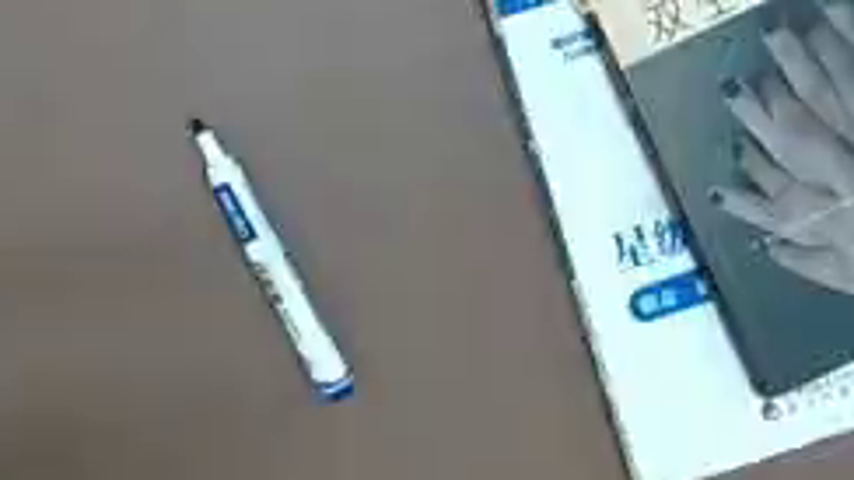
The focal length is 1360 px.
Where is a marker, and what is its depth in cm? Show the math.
Pixel: (246, 215)
Opposite edges: (192, 119), (342, 397)
Size in the image = √((342 − 192)² + (397 − 119)²) = 316 px
Real size ≈ 13.8 cm
Distance = focal length × real size / size in the image = 1360 × 13.8 / 316 = 59.4 cm
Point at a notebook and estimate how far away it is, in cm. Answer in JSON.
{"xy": [813, 36], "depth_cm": 58.0}
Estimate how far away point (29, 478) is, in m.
0.599
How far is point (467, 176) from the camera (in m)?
0.602
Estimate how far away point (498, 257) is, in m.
0.604
